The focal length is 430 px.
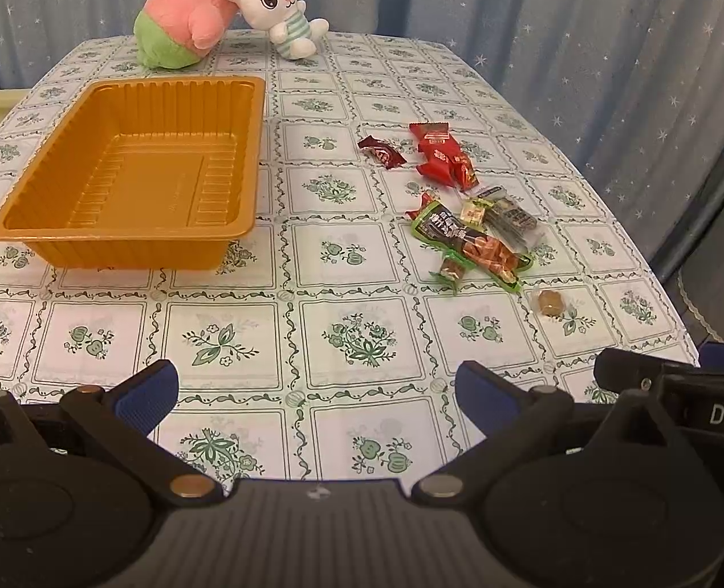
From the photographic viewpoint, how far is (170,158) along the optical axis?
400 mm

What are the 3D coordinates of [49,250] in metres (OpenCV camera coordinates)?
(-0.238, -0.029, 0.261)

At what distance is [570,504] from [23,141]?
599mm

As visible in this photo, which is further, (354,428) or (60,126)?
(60,126)

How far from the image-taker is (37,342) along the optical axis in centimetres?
24.6

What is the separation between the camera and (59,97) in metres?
0.454

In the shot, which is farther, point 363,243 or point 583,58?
point 583,58

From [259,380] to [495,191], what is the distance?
30.4 cm

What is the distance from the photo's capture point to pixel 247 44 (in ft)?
2.104

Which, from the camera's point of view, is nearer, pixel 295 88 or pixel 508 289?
pixel 508 289

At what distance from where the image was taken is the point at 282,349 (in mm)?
291

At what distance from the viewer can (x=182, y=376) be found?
0.262m

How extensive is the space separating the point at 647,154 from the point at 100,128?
133.4 cm

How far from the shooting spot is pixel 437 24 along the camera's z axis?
2.635 ft

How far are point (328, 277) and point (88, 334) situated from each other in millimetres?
192

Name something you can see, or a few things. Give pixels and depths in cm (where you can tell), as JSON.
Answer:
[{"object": "desk", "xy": [329, 345], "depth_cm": 29.9}, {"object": "empty orange tray", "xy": [238, 150]}]

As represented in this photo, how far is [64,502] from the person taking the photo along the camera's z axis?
1.86 inches

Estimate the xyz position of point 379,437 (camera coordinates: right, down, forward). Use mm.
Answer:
(12, 92, 262)
